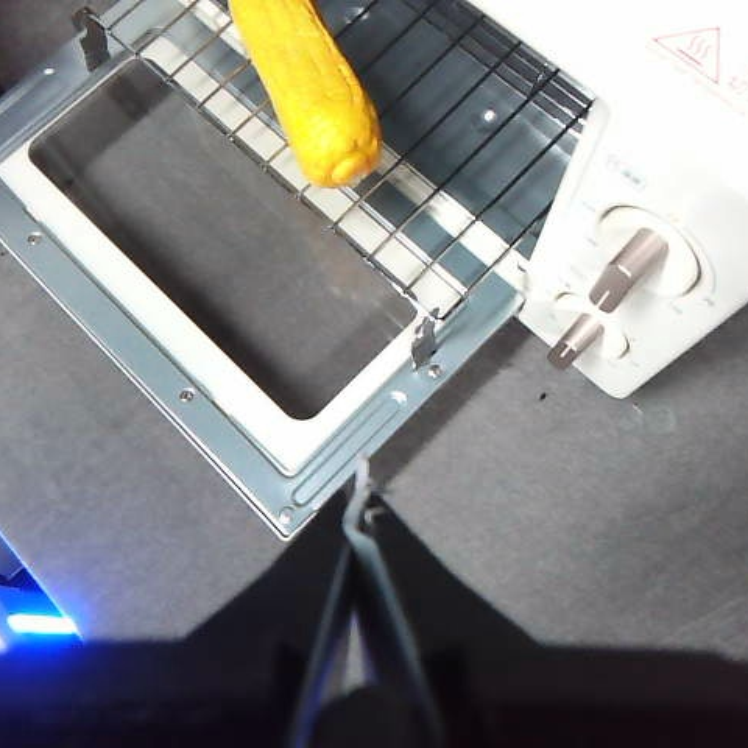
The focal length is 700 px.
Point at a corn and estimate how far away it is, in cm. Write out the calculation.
Pixel: (323, 108)
Edge pixels: (271, 100), (347, 65)
Apparent span = sqrt((347 - 271)^2 + (100 - 65)^2) = 84 px
Physical span: about 3.6 cm
Depth = focal length * physical span / apparent span = 700 * 3.6 / 84 = 30.0 cm
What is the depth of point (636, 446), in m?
0.358
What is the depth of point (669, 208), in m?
0.201
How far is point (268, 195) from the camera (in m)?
0.407
